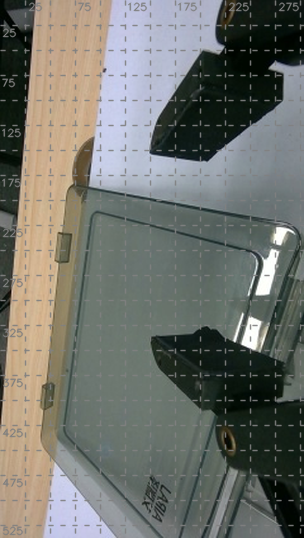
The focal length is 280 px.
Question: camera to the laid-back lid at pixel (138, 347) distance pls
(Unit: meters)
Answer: 0.173 m

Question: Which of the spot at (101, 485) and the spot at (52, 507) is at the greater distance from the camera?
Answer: The spot at (52, 507)

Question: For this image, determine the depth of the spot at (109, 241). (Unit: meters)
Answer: 0.170 m

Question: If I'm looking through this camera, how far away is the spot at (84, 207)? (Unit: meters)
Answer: 0.171 m

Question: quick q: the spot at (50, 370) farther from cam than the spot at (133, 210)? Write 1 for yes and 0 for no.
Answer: 1

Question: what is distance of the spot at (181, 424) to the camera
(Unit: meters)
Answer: 0.159 m

